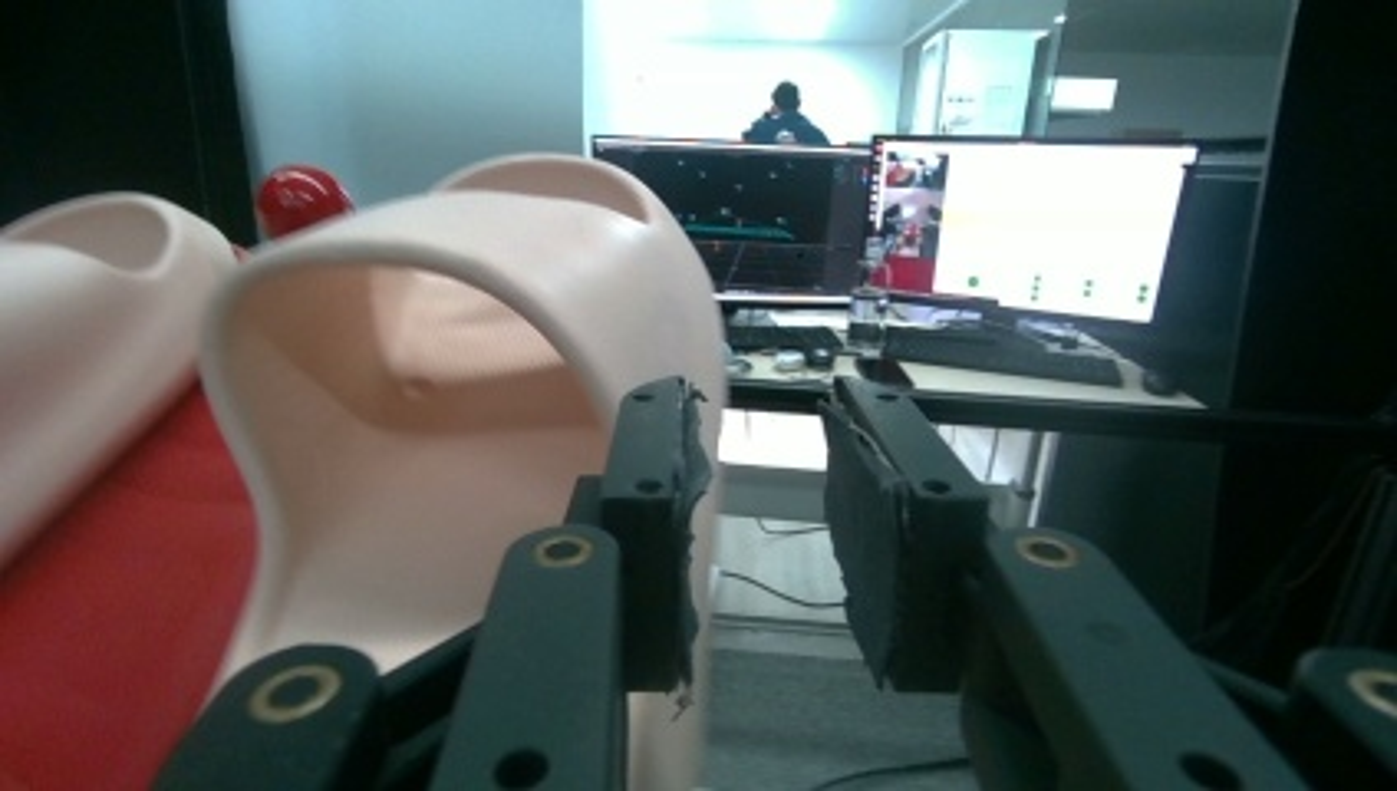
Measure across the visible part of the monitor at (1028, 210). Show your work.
True size ≈ 35.3 cm
Opposite edges: (1023, 312), (1033, 138)
Size in the image = √((1033 − 1023)² + (312 − 138)²) = 174 px
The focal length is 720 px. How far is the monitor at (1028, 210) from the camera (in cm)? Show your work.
Distance from the camera = focal length × true size ÷ size in the image = 720 × 35.3 ÷ 174 = 146.1 cm
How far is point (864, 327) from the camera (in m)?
1.554
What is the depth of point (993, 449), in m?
1.898
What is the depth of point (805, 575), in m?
2.013
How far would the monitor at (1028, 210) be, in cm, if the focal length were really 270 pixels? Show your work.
Distance from the camera = focal length × true size ÷ size in the image = 270 × 35.3 ÷ 174 = 54.8 cm
